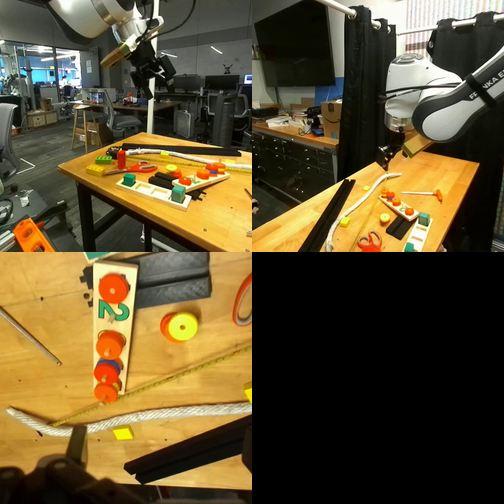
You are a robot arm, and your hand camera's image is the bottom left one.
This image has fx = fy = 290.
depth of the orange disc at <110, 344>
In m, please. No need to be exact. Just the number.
0.40
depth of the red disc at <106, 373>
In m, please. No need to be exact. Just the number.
0.42
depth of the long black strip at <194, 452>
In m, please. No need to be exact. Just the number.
0.54
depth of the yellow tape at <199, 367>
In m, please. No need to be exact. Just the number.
0.43
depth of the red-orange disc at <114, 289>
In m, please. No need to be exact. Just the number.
0.36
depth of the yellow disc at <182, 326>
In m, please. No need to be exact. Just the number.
0.38
